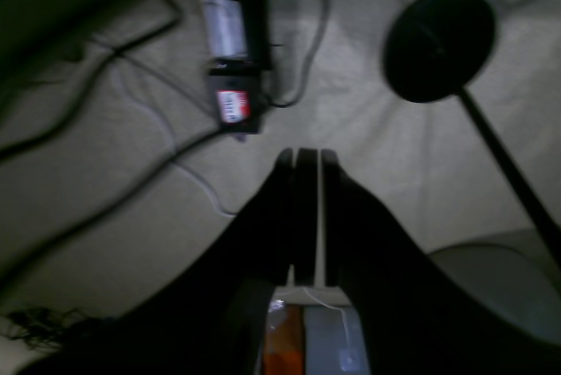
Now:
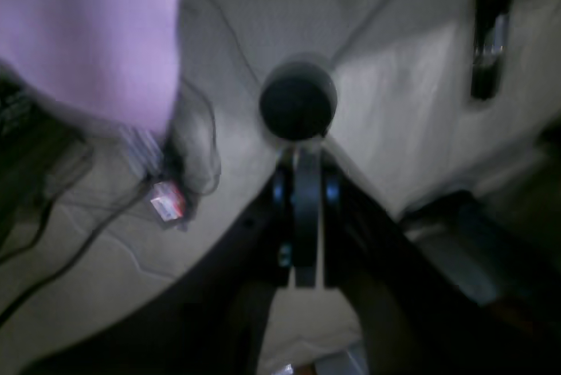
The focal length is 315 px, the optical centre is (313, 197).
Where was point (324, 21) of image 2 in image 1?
out of view
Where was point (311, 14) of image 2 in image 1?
out of view
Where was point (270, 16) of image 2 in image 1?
out of view
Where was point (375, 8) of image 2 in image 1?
out of view
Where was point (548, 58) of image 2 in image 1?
out of view
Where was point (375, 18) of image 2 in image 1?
out of view
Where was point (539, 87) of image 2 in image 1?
out of view
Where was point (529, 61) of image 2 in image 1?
out of view
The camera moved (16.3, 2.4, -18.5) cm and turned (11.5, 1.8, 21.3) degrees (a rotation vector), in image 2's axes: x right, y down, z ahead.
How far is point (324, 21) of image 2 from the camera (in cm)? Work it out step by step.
Match in image 1: out of view, so can't triangulate
Depth by eye ≈ 46.9 cm
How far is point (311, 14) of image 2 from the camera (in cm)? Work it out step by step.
Match in image 1: out of view, so can't triangulate
Depth by eye ≈ 46.2 cm
